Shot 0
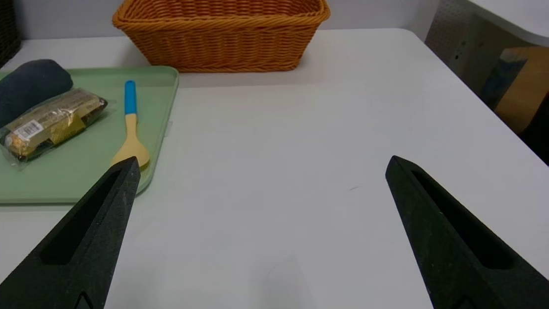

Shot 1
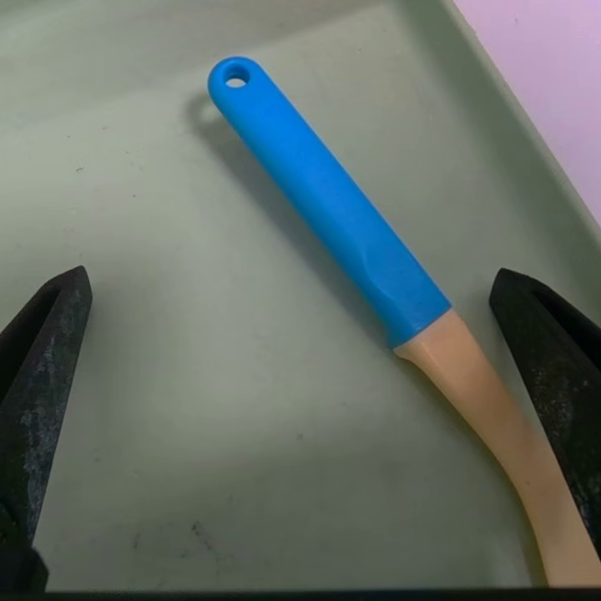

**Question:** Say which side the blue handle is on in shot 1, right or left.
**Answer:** Right

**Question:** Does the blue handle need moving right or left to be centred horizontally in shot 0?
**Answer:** Right

